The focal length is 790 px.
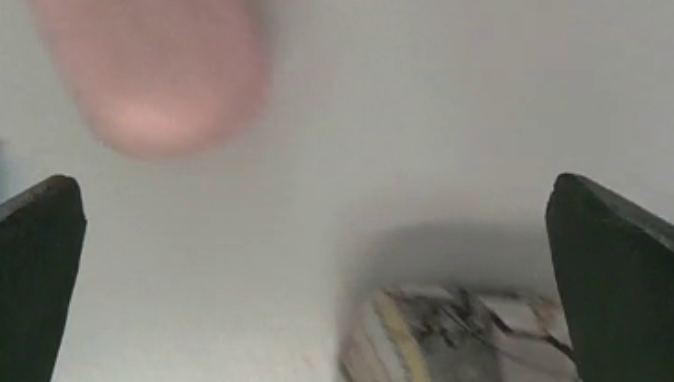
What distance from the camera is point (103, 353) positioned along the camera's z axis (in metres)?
0.298

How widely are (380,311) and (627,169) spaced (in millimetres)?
96

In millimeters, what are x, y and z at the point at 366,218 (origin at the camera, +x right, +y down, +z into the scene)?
(10, 9, 277)

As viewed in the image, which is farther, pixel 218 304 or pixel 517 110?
pixel 218 304

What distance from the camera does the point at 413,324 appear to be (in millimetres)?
259

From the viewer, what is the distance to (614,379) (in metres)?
0.122

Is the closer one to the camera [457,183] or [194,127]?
[194,127]

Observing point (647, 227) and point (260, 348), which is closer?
point (647, 227)

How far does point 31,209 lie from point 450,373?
166mm

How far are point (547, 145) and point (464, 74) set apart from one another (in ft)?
0.122

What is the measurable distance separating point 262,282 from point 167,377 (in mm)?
53

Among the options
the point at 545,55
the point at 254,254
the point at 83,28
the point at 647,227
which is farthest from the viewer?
the point at 254,254

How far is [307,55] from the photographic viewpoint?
26.0 cm

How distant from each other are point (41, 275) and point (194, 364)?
0.587 ft

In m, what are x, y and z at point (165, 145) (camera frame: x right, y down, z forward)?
(-0.053, -0.014, 0.242)

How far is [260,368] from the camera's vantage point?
29.7 cm

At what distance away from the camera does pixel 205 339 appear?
0.295 meters

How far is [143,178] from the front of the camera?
10.87 inches

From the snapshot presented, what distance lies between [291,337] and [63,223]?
0.546 ft

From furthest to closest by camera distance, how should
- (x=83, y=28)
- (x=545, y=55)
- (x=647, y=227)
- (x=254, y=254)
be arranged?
(x=254, y=254)
(x=545, y=55)
(x=83, y=28)
(x=647, y=227)

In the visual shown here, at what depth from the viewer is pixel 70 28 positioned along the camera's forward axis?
0.226m

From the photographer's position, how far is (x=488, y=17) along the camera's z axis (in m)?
0.253

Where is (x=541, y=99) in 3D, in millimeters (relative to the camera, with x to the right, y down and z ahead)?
(68, -31, 261)
